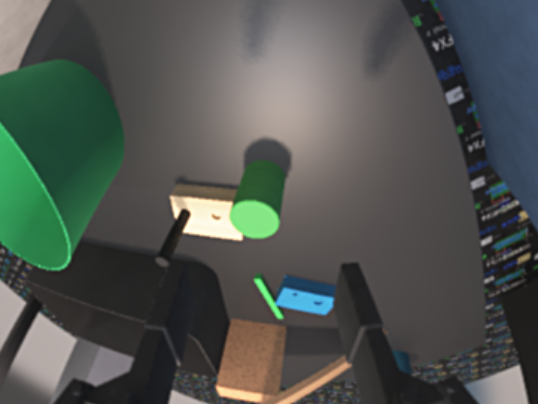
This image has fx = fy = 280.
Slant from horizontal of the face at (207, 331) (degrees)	90°
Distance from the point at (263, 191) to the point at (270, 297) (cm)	21 cm
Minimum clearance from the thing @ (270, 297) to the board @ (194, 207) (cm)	8 cm
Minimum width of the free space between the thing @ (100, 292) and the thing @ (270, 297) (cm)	6 cm
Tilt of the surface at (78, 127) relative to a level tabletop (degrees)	82°
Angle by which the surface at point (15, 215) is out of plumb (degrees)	8°
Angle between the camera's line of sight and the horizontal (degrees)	50°
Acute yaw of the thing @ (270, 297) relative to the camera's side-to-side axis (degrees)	72°
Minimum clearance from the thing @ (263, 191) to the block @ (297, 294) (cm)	13 cm
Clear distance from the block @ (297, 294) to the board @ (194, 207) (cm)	9 cm
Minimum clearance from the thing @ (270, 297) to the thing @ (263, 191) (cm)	13 cm
